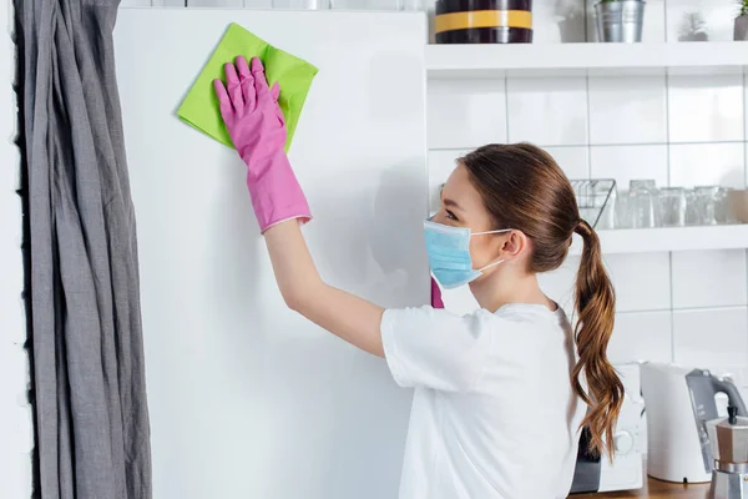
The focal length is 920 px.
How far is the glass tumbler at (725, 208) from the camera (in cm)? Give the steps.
Opposite edges: (722, 187), (726, 224)
Physical size ~ 8.6 cm
Size in pixels = sqrt((726 - 722)**2 + (224 - 187)**2) = 37 px
Depth = focal length * physical size / size in pixels = 920 * 8.6 / 37 = 213.8 cm
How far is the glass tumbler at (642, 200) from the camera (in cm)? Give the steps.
Opposite edges: (642, 179), (642, 228)
Physical size ~ 10.9 cm
Size in pixels = 228 - 179 = 49 px
Depth = focal length * physical size / size in pixels = 920 * 10.9 / 49 = 204.7 cm
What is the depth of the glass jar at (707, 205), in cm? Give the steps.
Opposite edges: (706, 185), (706, 225)
Physical size ~ 9.0 cm
Size in pixels = 225 - 185 = 40 px
Depth = focal length * physical size / size in pixels = 920 * 9.0 / 40 = 207.0 cm
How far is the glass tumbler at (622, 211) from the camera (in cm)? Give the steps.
Opposite edges: (621, 189), (622, 228)
Physical size ~ 8.5 cm
Size in pixels = sqrt((622 - 621)**2 + (228 - 189)**2) = 39 px
Depth = focal length * physical size / size in pixels = 920 * 8.5 / 39 = 200.5 cm
